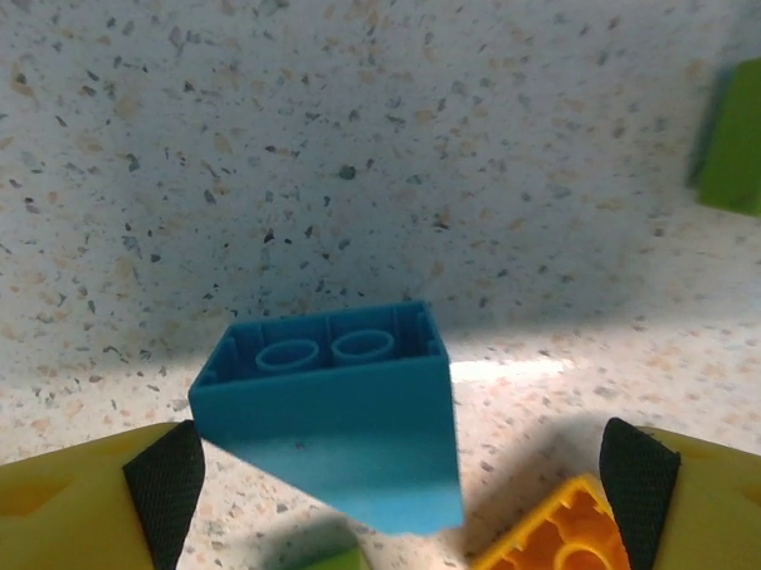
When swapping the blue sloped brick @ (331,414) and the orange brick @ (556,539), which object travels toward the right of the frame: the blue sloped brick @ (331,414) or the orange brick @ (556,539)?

the blue sloped brick

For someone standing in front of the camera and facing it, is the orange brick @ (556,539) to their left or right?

left

